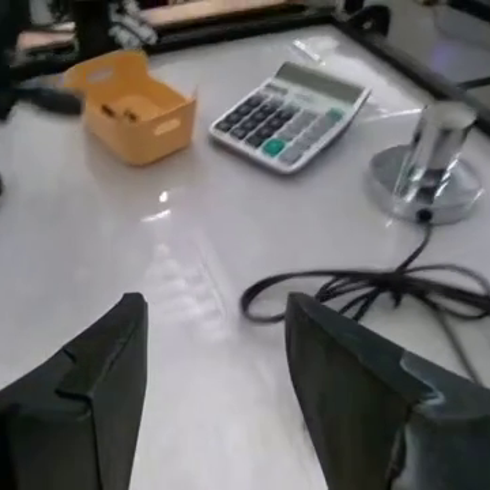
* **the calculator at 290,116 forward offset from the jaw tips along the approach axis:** 409 millimetres
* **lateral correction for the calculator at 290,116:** right by 105 millimetres
